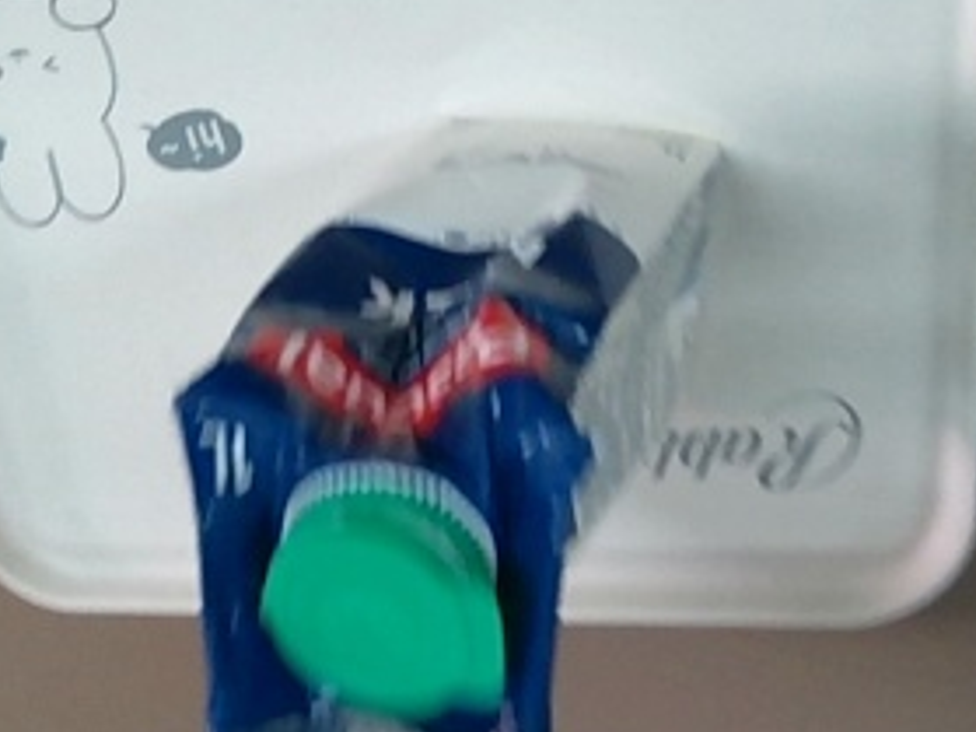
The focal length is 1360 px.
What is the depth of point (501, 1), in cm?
33.0
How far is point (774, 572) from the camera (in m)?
0.381
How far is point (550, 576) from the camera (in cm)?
18.9
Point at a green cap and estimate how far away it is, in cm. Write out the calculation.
Position in the image: (379, 604)
Edge pixels: (383, 464), (383, 712)
Apparent size = 712 - 464 = 248 px
Real size ≈ 3.5 cm
Distance from the camera = focal length × real size / apparent size = 1360 × 3.5 / 248 = 19.2 cm
